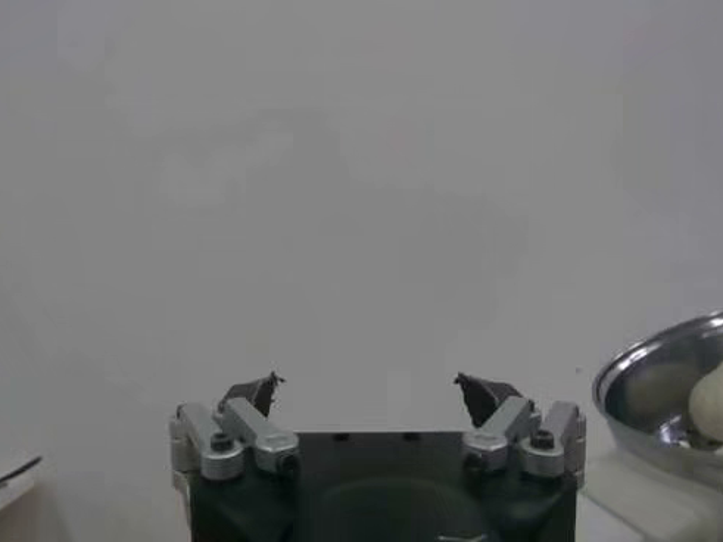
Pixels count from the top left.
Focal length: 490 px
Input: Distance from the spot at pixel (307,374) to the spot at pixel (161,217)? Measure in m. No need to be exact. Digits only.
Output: 0.29
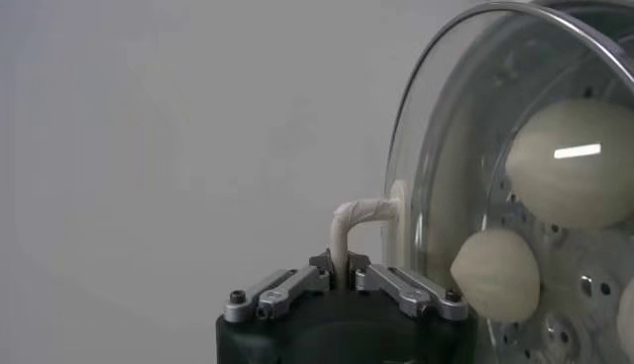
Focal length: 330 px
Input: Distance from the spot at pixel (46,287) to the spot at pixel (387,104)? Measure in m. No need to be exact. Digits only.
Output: 0.63
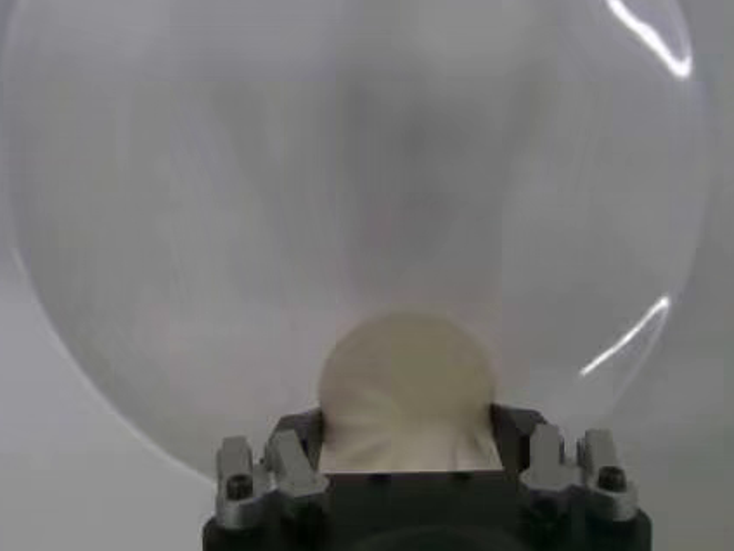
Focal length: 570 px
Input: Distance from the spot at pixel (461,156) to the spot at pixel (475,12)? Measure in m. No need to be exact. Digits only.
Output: 0.07
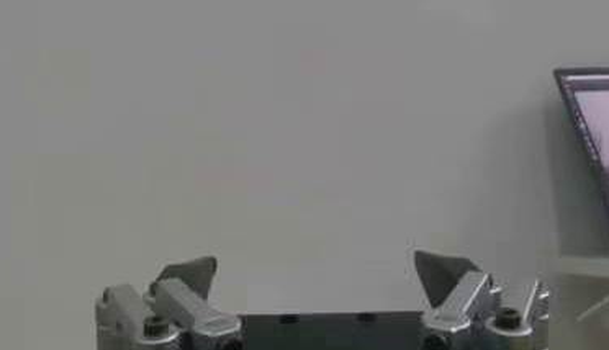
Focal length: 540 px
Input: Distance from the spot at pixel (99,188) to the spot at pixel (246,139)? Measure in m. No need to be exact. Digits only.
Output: 0.18
